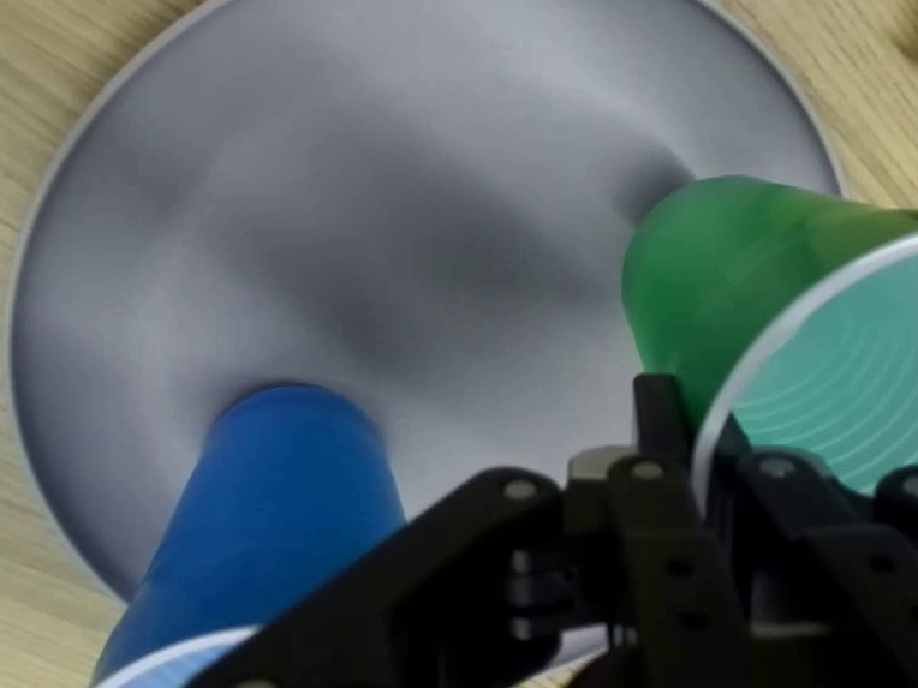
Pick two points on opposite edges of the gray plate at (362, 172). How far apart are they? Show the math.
True size ≈ 23.7 cm
Edges: (10, 332), (809, 111)
Apparent size = √((809 - 10)² + (332 - 111)²) = 829 px
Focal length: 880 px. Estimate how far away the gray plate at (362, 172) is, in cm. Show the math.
Distance from the camera = focal length · true size / apparent size = 880 · 23.7 / 829 = 25.2 cm
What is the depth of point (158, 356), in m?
0.262
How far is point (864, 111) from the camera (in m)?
0.286
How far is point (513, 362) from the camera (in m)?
0.290
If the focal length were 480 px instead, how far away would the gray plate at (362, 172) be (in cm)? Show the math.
Distance from the camera = focal length · true size / apparent size = 480 · 23.7 / 829 = 13.7 cm
